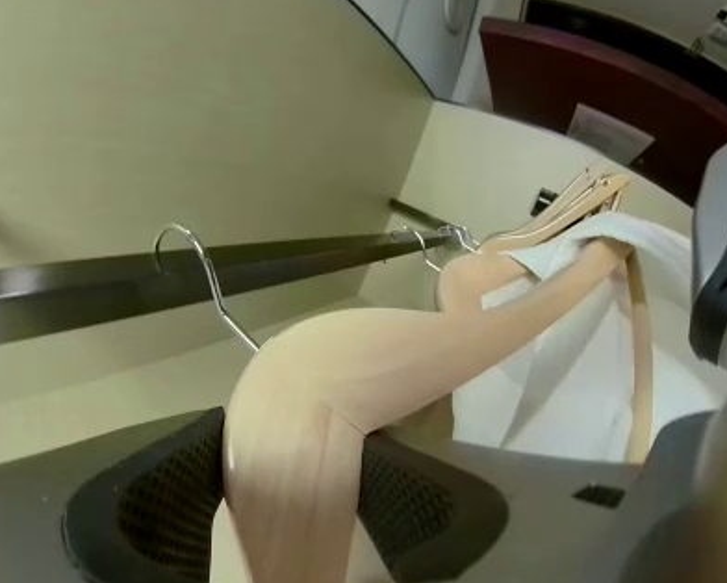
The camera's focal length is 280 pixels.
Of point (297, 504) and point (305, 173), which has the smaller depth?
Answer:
point (297, 504)
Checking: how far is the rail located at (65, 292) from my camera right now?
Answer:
52 mm
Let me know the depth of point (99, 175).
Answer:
166 mm
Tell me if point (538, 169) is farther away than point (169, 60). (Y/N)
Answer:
Y
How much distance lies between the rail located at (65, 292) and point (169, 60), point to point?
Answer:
255 mm
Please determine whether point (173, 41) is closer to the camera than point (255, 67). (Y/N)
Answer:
Y
